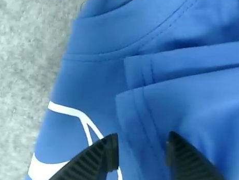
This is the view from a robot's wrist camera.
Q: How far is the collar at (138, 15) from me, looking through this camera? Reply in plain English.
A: The distance between the lens and the collar at (138, 15) is 12.7 cm.
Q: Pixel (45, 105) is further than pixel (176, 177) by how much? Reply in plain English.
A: Taking pixel (176, 177) as the reference, pixel (45, 105) is farther away by 7.5 cm.
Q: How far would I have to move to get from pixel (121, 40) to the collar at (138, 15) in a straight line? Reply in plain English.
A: Between pixel (121, 40) and the collar at (138, 15), the distance is 1.6 cm.
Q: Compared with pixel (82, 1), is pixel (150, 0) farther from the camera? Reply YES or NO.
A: NO.
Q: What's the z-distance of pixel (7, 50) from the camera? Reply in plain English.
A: From where the picture was taken, pixel (7, 50) is about 16.9 cm away.
